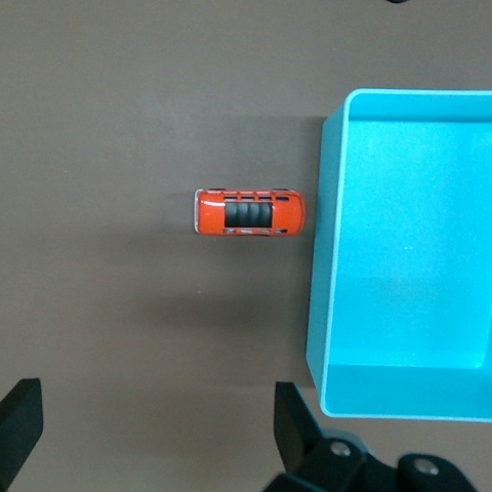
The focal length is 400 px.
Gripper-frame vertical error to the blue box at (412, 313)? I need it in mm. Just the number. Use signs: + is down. 57
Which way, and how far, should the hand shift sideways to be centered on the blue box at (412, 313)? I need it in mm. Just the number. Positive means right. 288
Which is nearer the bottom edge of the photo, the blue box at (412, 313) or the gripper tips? the gripper tips
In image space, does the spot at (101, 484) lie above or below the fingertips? below
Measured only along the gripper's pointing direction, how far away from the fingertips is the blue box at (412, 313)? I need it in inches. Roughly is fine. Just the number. 12
